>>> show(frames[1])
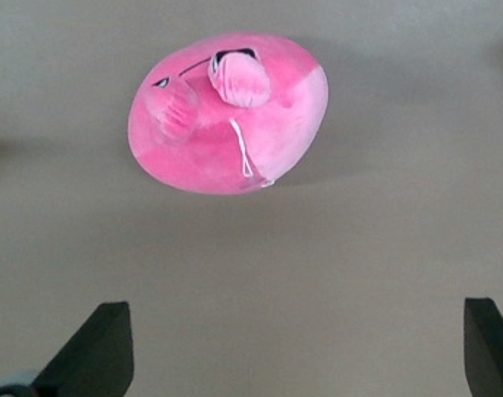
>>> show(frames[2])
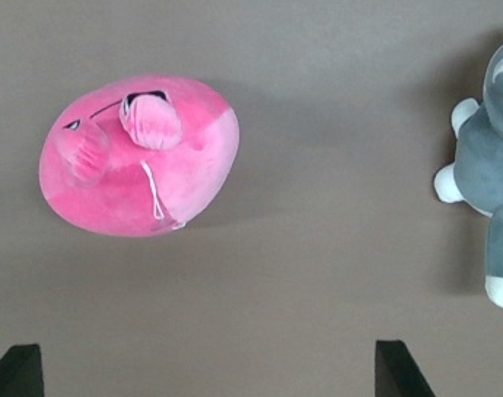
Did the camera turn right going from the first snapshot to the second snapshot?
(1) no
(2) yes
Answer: (2) yes
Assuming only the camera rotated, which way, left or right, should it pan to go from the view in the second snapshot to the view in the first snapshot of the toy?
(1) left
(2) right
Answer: (1) left
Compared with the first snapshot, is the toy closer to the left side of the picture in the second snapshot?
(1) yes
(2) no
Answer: (1) yes
